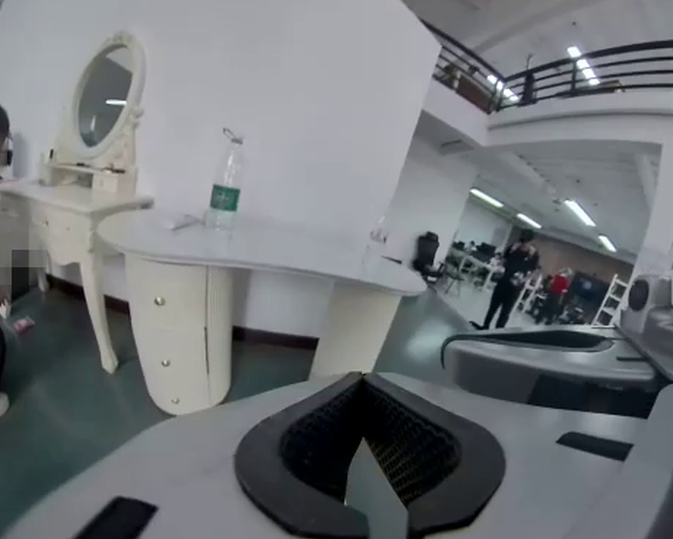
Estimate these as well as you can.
Which one is closer to the lens, point (200, 159) or point (476, 143), in this image? Answer: Point (200, 159) is closer to the camera.
Which one is closer to the lens, point (164, 303) or point (432, 154), in this image? Answer: Point (164, 303) is closer to the camera.
Which one is closer to the lens, the table at pixel (266, 244) or point (289, 316), in this image? Answer: The table at pixel (266, 244) is closer to the camera.
